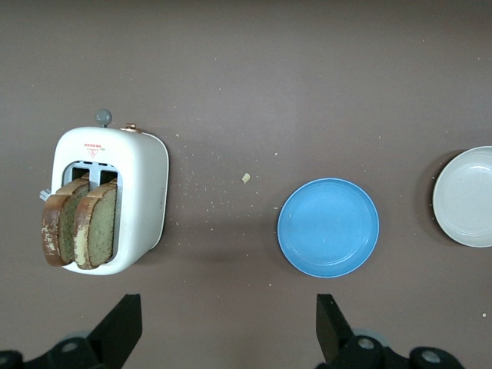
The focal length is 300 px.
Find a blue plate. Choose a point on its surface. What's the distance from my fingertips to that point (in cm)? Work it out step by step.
Where the fingertips would meet: at (229, 300), depth ≈ 16.4 cm
Blue plate: at (328, 227), depth ≈ 59.7 cm
Ahead = object depth - fingertip depth = 59.7 - 16.4 = 43.3 cm
Right of the fingertips ≈ 17.1 cm
Down from the fingertips ≈ 1.7 cm
Straight-line distance = sqrt(ahead^2 + right^2 + down^2) = sqrt(43.3^2 + 17.1^2 + 1.7^2) = 46.6 cm
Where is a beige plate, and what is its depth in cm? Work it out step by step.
Position in the image: (465, 196)
Edges: (462, 153), (462, 244)
Size in pixels = 244 - 153 = 91 px
True size ≈ 17.9 cm
Depth = focal length * true size / size in pixels = 300 * 17.9 / 91 = 59.0 cm
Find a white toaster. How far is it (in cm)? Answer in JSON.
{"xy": [141, 177], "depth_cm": 44.8}
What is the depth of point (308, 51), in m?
0.566
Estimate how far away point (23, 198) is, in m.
0.597
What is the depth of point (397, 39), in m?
0.564
